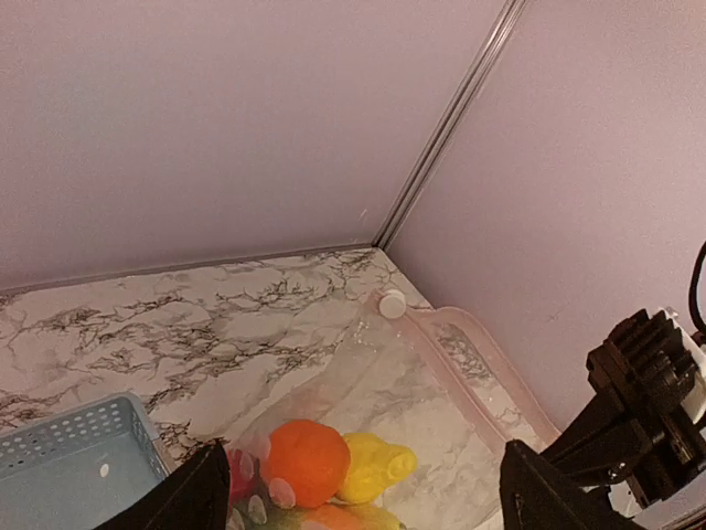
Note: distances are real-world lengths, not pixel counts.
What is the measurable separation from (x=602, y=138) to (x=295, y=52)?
56.5cm

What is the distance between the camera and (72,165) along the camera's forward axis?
15.41 inches

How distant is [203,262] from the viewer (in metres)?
0.670

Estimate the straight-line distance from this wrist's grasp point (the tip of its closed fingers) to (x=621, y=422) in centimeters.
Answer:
15.2

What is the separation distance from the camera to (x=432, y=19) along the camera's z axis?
1.887 feet

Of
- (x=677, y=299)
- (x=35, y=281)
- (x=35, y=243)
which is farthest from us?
(x=677, y=299)

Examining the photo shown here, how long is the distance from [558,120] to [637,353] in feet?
2.219

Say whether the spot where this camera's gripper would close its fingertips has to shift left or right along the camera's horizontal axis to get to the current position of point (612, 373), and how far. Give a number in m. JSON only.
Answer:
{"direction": "right", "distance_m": 0.138}

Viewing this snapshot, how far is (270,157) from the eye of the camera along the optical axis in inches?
23.83

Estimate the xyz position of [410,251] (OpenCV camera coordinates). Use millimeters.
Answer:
(129, -54, 936)

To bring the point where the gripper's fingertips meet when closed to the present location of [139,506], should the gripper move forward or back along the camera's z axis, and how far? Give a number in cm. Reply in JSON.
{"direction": "back", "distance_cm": 3.4}

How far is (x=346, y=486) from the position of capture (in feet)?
0.945

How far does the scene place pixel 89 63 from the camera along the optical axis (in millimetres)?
323

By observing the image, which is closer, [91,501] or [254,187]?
[91,501]

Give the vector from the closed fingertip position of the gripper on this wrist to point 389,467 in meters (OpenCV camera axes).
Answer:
(0.026, 0.120, 0.207)

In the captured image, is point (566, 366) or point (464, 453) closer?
point (464, 453)

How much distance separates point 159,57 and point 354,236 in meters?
0.622

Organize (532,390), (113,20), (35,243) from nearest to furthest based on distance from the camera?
(113,20) < (35,243) < (532,390)

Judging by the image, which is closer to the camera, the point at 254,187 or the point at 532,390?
the point at 254,187

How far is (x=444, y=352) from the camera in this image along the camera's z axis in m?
0.746

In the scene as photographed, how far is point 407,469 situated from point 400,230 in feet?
2.326

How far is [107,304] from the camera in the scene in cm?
48.6

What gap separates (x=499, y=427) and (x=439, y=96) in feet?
2.279

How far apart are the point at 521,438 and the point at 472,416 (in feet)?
0.405

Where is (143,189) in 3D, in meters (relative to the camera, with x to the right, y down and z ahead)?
(-0.329, -0.127, 0.494)

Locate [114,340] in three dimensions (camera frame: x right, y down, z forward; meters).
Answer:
(-0.353, 0.098, 0.451)

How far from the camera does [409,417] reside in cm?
58.3
